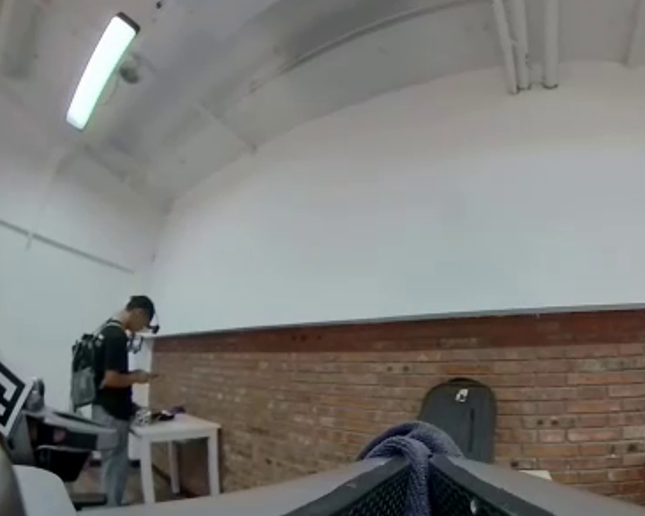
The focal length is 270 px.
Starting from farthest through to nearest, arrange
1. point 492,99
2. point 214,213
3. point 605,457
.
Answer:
point 214,213 → point 492,99 → point 605,457

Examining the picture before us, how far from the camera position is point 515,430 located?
2.273 ft

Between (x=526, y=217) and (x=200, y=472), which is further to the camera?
(x=200, y=472)

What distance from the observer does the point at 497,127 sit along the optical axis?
3.848 ft

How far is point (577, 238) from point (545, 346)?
460 millimetres

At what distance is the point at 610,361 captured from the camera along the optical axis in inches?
22.30

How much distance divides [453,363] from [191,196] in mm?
3345

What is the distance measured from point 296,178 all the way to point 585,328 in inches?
76.10

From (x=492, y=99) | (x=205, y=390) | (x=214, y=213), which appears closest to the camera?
(x=492, y=99)

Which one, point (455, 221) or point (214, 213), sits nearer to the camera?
point (455, 221)

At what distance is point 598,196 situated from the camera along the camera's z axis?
738 millimetres

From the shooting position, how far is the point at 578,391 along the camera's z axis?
0.602 m

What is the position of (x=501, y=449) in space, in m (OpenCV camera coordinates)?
(0.658, 0.735, 0.692)

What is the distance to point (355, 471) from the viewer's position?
0.259 feet

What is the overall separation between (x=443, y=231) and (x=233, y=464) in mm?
1978

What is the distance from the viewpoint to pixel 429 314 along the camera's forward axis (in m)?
1.007

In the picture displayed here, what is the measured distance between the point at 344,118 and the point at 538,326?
1889mm

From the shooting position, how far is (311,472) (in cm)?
117.4

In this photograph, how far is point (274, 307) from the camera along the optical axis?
5.263 feet

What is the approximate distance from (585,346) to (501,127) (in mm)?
1149

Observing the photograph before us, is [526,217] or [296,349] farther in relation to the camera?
[296,349]

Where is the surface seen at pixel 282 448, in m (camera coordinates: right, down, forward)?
(-0.300, 1.067, 1.351)

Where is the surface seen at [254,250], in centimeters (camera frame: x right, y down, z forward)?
(-46.4, -5.4, 194.4)
